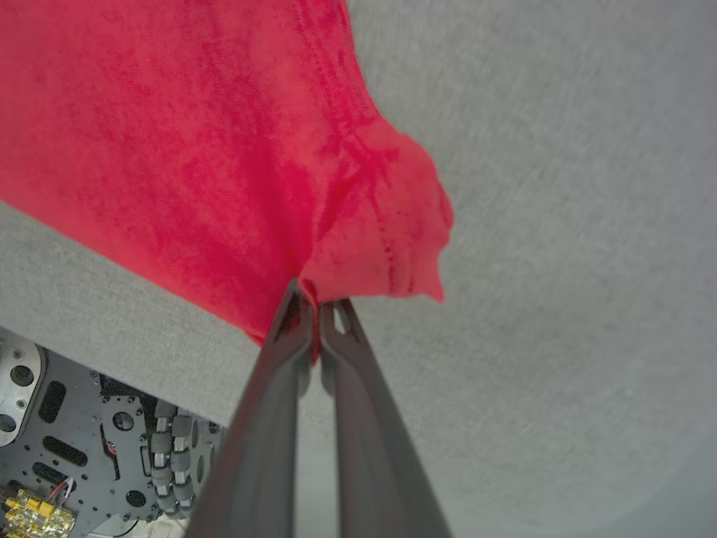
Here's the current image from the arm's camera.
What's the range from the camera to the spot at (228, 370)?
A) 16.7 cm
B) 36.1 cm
A
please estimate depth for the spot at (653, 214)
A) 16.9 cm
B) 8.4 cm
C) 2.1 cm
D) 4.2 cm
A
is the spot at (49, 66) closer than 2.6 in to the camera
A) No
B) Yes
A
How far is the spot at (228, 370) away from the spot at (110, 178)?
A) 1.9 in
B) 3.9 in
B
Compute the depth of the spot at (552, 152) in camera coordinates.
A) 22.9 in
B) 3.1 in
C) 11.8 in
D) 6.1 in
D
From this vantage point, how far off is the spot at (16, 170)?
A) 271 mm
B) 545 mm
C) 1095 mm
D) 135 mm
D
